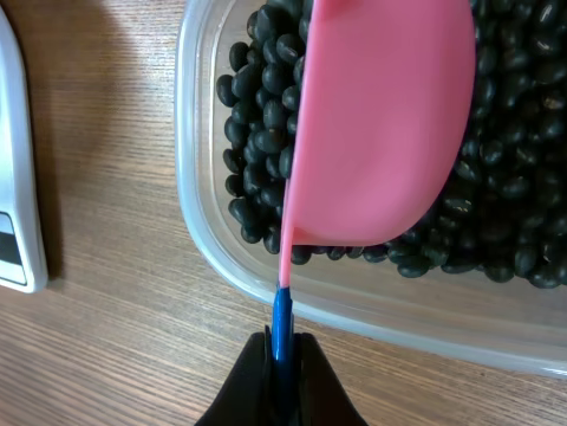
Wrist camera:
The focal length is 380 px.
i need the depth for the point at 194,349 24.0 cm
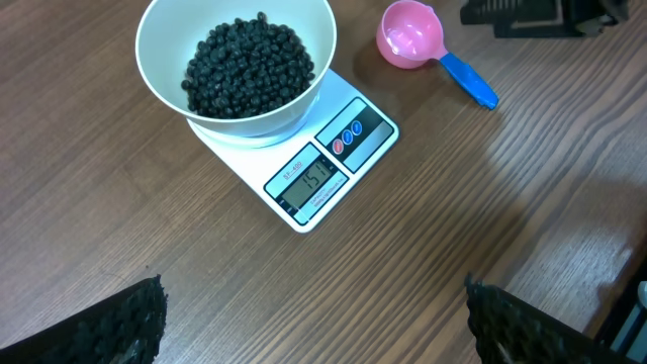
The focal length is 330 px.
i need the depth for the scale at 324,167 32.7 cm
